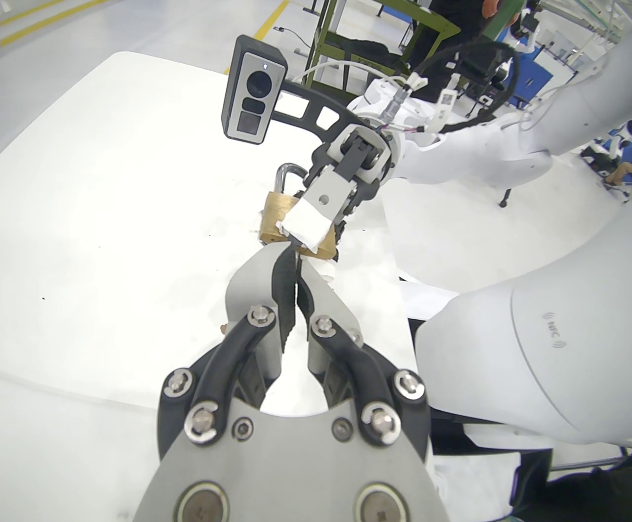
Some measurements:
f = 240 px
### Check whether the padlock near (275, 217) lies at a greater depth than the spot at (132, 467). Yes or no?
no

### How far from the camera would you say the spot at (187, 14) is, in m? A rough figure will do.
2.21 metres

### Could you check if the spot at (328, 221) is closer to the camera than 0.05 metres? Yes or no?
no

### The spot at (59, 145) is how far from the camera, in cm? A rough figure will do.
31 centimetres

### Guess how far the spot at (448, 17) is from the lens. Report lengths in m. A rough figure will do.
1.25 metres

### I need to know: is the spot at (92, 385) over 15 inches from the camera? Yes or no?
no

